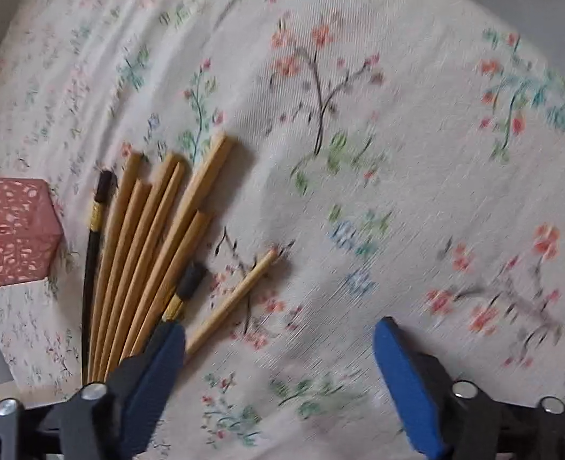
> So how far away from us is the spot at pixel (335, 263) in this picture? Answer in a sentence.
The spot at pixel (335, 263) sits 127 mm from the camera.
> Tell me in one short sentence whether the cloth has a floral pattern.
Yes, the cloth is printed with small flowers and leaves.
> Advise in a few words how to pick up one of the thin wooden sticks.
Pinch it gently around the middle.
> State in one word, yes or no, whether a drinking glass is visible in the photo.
No
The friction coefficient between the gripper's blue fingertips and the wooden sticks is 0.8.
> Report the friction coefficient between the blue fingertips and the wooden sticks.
0.8
> please estimate depth for the basket @ (0, 234)
Answer in a sentence.
The camera's distance to the basket @ (0, 234) comes out to 179 mm.
> Less than 200 mm between the lens and the tabletop @ (447, 145)? Write 1 for yes and 0 for no.
1
